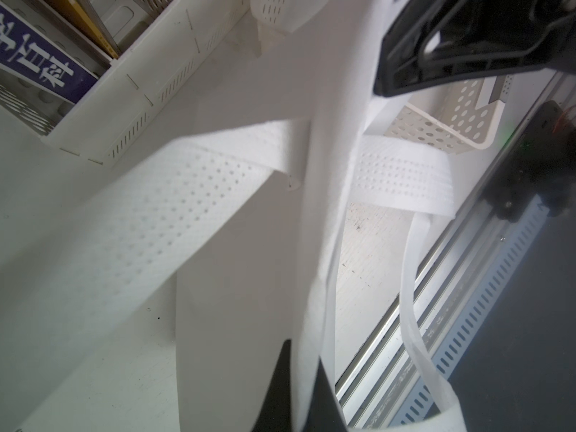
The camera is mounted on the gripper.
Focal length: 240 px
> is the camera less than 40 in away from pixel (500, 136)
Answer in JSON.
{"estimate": true}
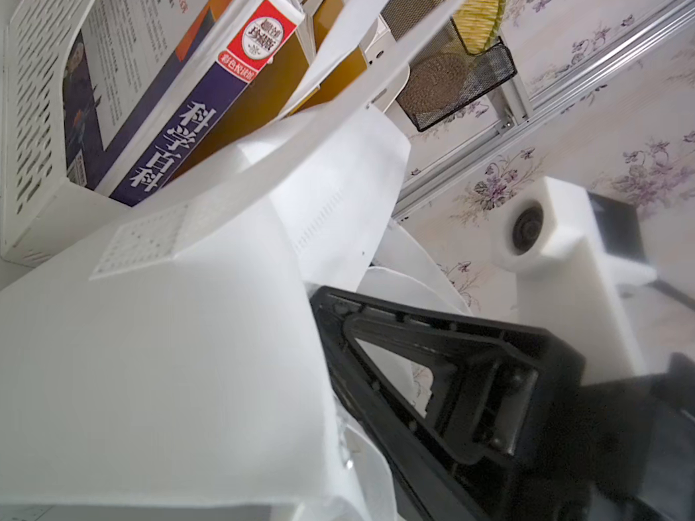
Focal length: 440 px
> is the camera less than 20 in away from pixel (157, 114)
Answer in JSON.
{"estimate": true}
